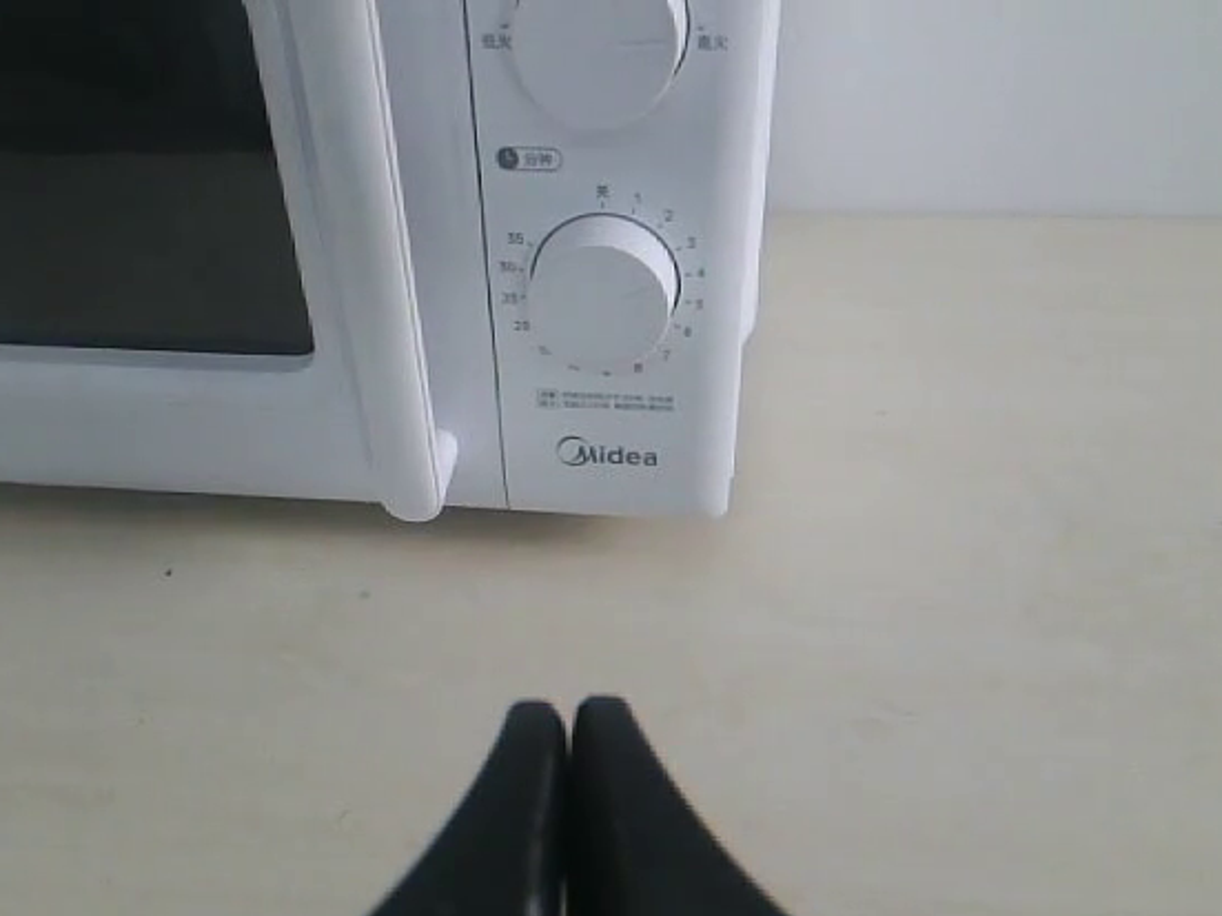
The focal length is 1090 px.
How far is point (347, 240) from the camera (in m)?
0.32
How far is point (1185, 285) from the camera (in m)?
0.57
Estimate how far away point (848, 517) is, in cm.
42.4
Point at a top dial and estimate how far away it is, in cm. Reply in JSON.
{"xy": [595, 60], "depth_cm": 28.3}
